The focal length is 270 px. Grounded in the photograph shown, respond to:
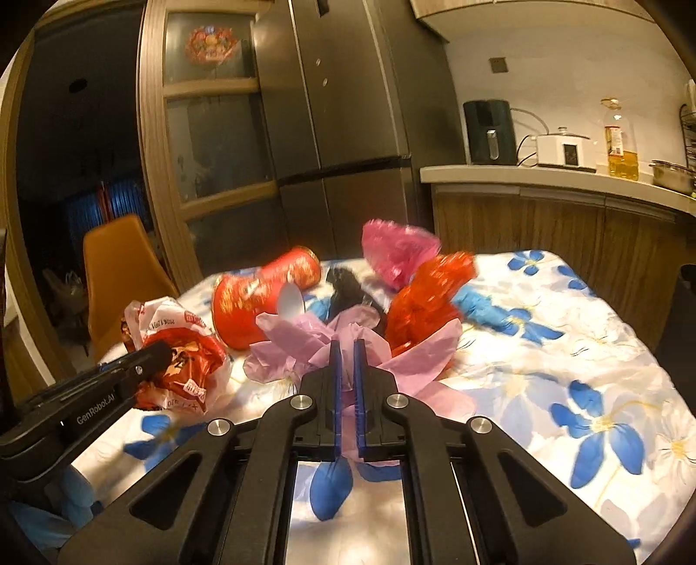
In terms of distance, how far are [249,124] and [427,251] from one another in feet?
4.262

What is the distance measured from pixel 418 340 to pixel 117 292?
4.369 ft

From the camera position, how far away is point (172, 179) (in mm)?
907

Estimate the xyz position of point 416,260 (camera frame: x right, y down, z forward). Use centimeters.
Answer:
(8.8, -3.0, 32.7)

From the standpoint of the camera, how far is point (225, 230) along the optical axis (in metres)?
1.173

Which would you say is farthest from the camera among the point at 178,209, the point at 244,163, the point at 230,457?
the point at 244,163

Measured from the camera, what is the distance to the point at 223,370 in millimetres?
162

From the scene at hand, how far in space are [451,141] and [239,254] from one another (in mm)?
1142

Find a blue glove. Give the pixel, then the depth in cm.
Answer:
[483, 304], 24.7 cm

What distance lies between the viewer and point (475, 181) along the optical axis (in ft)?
2.441

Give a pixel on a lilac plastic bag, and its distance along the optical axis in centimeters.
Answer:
[305, 343], 13.5 centimeters

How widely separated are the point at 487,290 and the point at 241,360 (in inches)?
12.91

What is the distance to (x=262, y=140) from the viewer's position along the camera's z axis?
1.229 m

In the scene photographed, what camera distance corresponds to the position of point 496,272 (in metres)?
0.395

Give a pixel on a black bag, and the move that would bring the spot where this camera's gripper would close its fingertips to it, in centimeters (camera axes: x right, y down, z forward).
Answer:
(348, 283), offset (0.1, -3.8, 10.8)

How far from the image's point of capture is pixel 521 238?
720 millimetres

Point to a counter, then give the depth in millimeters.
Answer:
(566,178), 532 millimeters

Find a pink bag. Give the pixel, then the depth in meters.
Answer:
[396, 252], 0.339 meters

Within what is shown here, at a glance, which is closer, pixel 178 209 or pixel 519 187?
pixel 519 187

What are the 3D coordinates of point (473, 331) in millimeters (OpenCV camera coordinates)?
(127, 47, 244)

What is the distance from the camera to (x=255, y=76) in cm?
104.6

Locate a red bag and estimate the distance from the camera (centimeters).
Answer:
[431, 291], 17.4 centimeters

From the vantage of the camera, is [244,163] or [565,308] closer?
[565,308]
